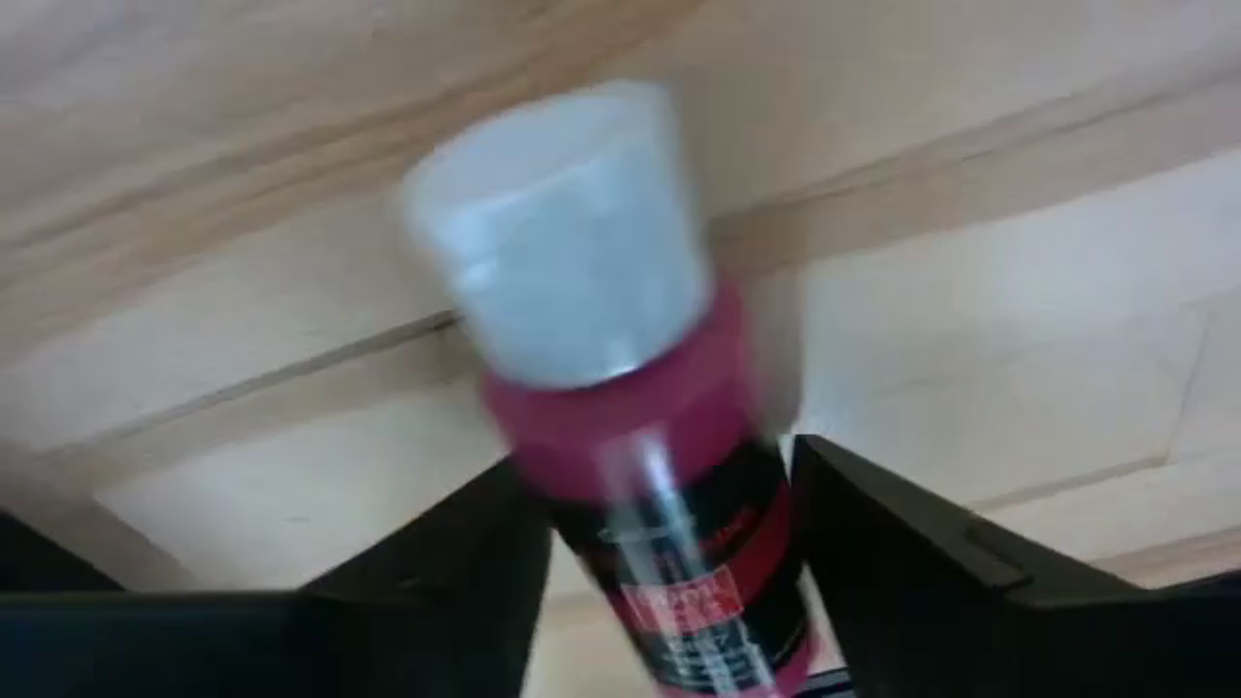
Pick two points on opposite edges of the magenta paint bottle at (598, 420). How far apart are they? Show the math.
Actual size ≈ 3.0 cm
Edge pixels: (514, 450), (748, 368)
Apparent size = √((748 − 514)² + (450 − 368)²) = 248 px
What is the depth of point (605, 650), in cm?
16.3
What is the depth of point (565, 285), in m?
0.067
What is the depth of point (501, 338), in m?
0.073
